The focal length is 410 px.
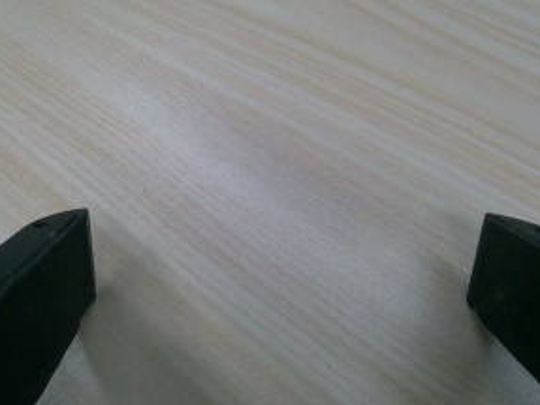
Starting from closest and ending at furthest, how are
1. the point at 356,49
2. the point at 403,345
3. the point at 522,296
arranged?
the point at 522,296 < the point at 403,345 < the point at 356,49

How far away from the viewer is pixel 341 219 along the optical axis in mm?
109

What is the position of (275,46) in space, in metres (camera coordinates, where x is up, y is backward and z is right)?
(0.052, -0.136, 0.002)

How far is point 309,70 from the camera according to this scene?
0.132 m

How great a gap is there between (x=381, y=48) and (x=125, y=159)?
91mm

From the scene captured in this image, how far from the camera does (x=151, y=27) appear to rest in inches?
5.40

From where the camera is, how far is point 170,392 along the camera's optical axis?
88 mm

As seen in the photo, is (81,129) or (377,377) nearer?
(377,377)

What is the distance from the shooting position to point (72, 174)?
0.361 feet

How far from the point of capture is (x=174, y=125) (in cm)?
11.9

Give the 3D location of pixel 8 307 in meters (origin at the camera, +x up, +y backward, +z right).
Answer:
(-0.014, -0.052, -0.035)

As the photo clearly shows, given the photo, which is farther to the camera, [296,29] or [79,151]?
[296,29]

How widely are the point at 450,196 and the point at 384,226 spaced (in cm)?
2.2

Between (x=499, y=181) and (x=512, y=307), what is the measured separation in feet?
0.167

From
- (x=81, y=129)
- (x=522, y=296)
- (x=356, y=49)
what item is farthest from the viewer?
(x=356, y=49)

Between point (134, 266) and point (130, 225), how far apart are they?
1.1 centimetres

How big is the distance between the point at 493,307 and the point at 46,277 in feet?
0.267

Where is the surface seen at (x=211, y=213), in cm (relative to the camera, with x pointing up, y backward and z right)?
(-0.3, -10.8, -1.6)

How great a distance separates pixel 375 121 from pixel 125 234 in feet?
0.259

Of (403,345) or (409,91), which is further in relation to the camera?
(409,91)

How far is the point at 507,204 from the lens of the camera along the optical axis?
0.377 ft

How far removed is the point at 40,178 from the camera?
0.357 ft

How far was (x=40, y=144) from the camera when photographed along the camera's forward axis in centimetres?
11.4
